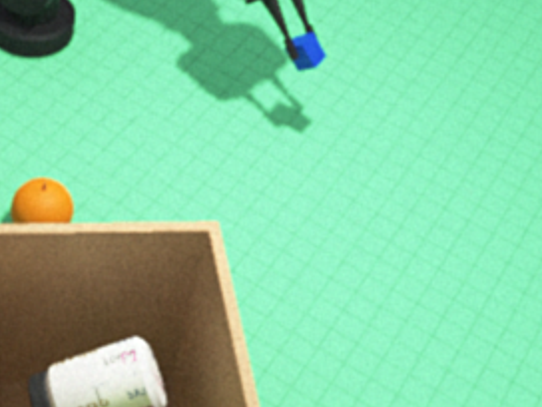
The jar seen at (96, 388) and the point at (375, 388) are 36 cm apart.
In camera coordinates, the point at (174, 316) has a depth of 108 cm.
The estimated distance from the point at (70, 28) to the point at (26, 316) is 49 cm.
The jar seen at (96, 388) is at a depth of 93 cm.
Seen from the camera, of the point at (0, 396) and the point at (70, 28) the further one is the point at (70, 28).
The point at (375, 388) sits 120 cm from the camera.
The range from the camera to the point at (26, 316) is 104 cm.
